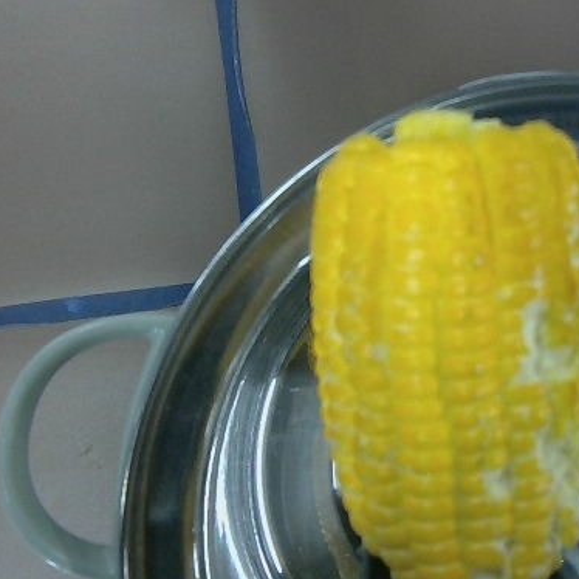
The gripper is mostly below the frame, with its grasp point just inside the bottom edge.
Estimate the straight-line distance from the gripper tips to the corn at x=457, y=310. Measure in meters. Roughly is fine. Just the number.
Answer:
0.07
